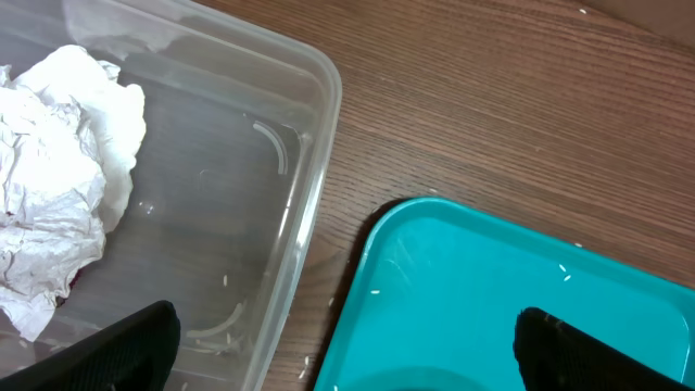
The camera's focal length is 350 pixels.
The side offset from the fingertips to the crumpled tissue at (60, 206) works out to 147 mm left.
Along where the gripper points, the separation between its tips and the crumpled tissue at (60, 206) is 87 mm.
